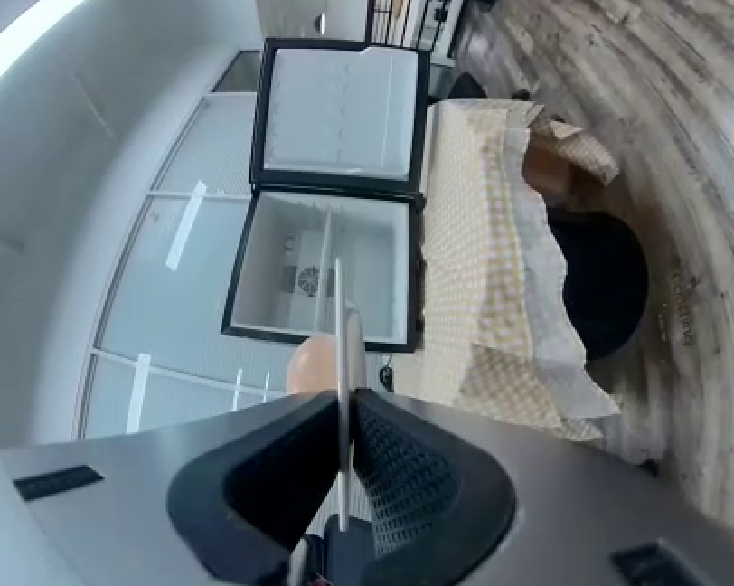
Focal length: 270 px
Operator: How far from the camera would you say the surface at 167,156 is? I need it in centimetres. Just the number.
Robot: 160.8
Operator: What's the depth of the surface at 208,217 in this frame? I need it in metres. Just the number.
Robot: 1.523
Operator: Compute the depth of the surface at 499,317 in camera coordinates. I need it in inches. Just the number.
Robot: 15.6
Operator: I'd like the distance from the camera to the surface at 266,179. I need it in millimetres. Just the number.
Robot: 660
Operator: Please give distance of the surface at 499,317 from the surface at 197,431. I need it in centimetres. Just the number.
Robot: 41.1
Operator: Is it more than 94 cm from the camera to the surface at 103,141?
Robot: yes
